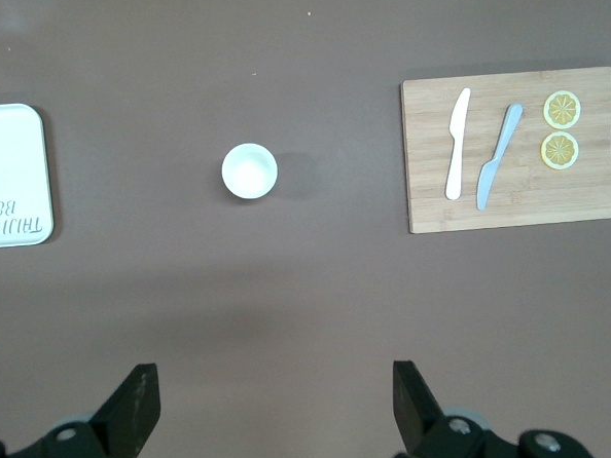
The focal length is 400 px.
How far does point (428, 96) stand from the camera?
609 millimetres

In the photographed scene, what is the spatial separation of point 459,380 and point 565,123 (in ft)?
1.454

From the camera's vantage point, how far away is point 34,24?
23.81 inches

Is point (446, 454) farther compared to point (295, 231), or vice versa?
point (295, 231)

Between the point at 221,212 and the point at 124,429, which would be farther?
the point at 221,212

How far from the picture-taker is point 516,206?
0.626 m

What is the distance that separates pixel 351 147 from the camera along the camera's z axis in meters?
0.626

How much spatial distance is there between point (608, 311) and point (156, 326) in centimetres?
73.3

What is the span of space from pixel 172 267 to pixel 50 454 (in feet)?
1.825

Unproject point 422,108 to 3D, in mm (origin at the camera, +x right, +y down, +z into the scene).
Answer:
(179, -186, 610)

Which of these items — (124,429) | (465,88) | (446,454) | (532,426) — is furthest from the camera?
(532,426)

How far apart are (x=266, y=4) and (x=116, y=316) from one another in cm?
54.8

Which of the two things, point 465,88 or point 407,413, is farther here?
point 465,88

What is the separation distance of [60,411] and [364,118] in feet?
2.236

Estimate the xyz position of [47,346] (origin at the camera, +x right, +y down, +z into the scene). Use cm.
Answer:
(-41.6, 19.0, 63.5)

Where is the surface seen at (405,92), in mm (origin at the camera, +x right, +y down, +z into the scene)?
(154, -210, 609)

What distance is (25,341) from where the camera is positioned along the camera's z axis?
2.078 ft

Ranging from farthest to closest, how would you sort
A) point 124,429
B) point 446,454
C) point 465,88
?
1. point 465,88
2. point 124,429
3. point 446,454

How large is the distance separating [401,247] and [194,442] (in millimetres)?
462

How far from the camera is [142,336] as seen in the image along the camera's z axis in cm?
63.7

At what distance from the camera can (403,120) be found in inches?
24.23

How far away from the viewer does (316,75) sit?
0.618m

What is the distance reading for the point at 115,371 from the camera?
2.098 ft
